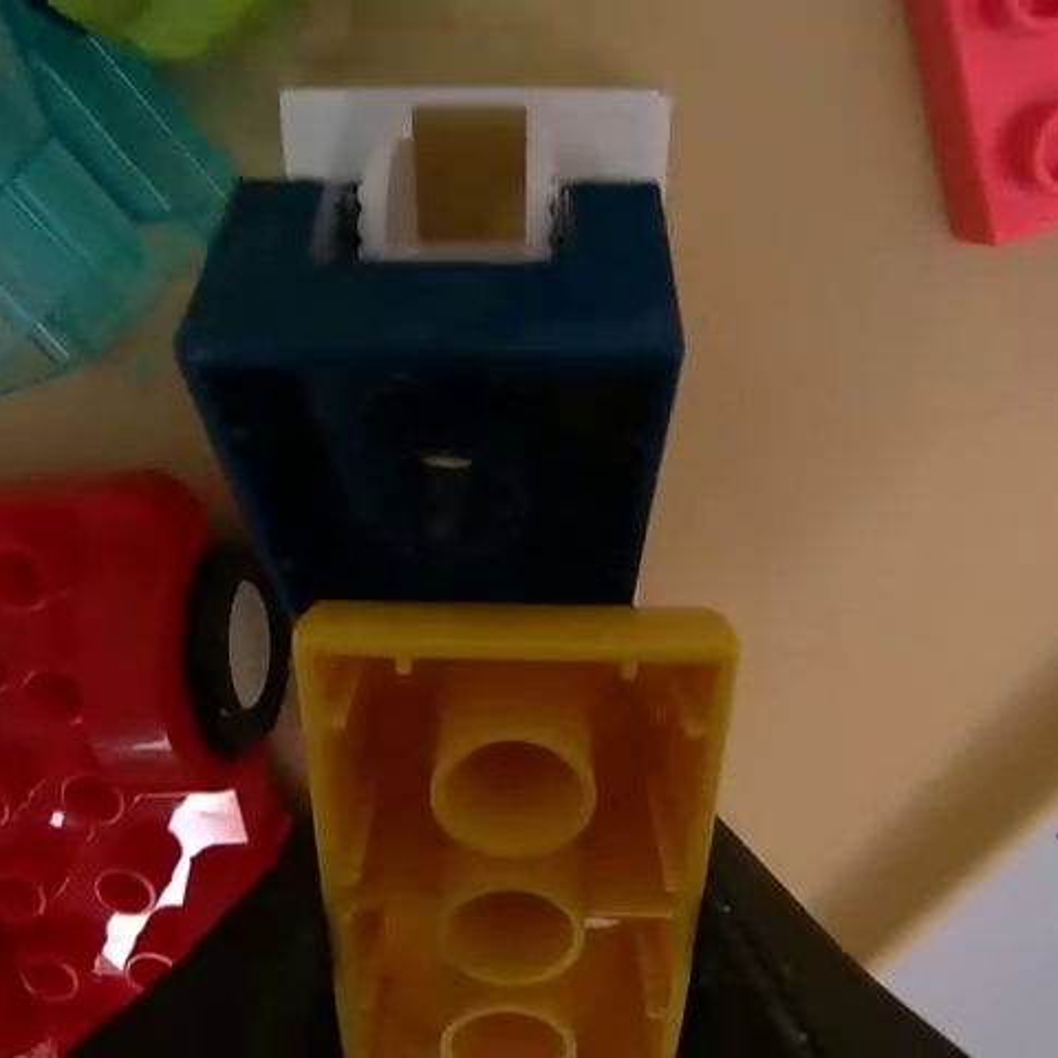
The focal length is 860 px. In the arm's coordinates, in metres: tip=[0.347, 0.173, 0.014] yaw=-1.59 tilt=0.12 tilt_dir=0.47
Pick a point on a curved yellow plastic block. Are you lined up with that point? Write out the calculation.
Curved yellow plastic block: pixel (516, 759)
Where the gripper would land: (512, 849)
Offset right in the picture ≈ 0.002 m
Offset up in the picture ≈ 0.024 m
Picture right, in the arm's axes = (cos(yaw), sin(yaw)) = (cos(-1.59), sin(-1.59)) = (-0.019, -1.000)
Picture up, in the arm's axes = (-sin(yaw), cos(yaw)) = (1.000, -0.019)
Move = offset right × picture right + offset up × picture up = 0.002 × (-0.019, -1.000) + 0.024 × (1.000, -0.019) = (0.024, -0.002) m
Goal = tip + move = (0.347, 0.173) + (0.024, -0.002) = (0.371, 0.171) m
Distance to move = √(0.024² + (-0.002)²) = 0.024 m
Lined up (within 0.02 m)? 0.024 ≥ 0.02, so no
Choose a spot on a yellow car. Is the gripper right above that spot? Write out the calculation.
Yellow car: pixel (159, 34)
Where the gripper would land: (512, 849)
Offset right in the picture ≈ -0.034 m
Offset up in the picture ≈ 0.082 m
Picture right, in the arm's axes = (cos(yaw), sin(yaw)) = (cos(-1.59), sin(-1.59)) = (-0.019, -1.000)
Picture up, in the arm's axes = (-sin(yaw), cos(yaw)) = (1.000, -0.019)
Move = offset right × picture right + offset up × picture up = -0.034 × (-0.019, -1.000) + 0.082 × (1.000, -0.019) = (0.083, 0.032) m
Goal = tip + move = (0.347, 0.173) + (0.083, 0.032) = (0.430, 0.205) m
Distance to move = √(0.083² + 0.032²) = 0.089 m
Lined up (within 0.02 m)? 0.089 ≥ 0.02, so no
